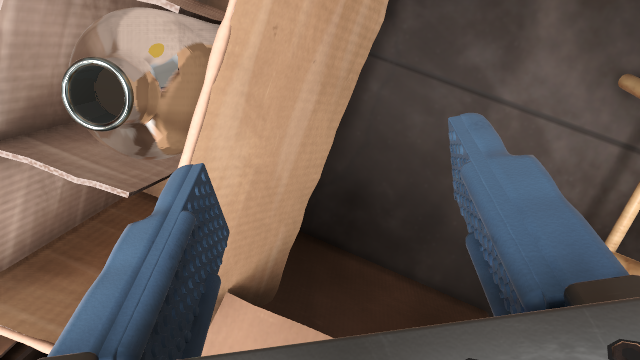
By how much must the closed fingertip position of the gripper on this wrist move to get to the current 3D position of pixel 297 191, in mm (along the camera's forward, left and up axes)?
(297, 25, -11)

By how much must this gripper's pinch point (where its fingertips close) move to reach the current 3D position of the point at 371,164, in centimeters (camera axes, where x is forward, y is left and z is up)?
(79.2, -9.7, 3.0)

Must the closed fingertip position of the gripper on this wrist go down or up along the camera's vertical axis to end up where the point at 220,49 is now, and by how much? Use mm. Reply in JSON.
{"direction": "up", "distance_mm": 76}

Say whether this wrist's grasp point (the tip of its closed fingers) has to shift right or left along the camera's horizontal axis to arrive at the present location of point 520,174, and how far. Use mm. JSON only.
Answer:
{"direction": "right", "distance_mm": 41}

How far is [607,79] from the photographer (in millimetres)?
863

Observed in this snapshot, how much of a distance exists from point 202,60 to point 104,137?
0.306 ft

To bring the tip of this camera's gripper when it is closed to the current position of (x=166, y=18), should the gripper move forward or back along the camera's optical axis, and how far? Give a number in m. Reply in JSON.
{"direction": "forward", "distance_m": 0.194}

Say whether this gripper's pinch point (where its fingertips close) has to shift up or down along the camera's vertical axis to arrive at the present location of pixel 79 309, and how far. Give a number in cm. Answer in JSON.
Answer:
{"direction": "down", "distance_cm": 2.7}

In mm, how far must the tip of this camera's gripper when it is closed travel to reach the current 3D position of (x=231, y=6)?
167

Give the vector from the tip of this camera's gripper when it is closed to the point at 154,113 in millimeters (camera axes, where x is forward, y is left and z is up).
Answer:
(187, 120, 46)

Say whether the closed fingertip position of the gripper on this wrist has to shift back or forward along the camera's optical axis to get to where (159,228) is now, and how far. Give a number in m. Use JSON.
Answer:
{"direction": "back", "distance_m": 0.033}

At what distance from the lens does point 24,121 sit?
352 mm

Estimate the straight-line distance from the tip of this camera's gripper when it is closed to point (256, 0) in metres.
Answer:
0.17

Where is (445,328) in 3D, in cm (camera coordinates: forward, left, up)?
(6.4, -1.7, -2.0)

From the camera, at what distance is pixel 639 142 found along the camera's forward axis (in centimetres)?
88.6

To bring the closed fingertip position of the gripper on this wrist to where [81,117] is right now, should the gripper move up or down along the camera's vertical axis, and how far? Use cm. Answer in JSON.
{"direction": "up", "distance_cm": 4.0}

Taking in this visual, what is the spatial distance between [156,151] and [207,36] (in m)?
0.10

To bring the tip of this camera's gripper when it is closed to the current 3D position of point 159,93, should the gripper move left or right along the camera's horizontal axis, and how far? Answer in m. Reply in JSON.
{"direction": "left", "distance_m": 0.115}

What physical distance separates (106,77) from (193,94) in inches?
5.02

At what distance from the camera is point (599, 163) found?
903 mm
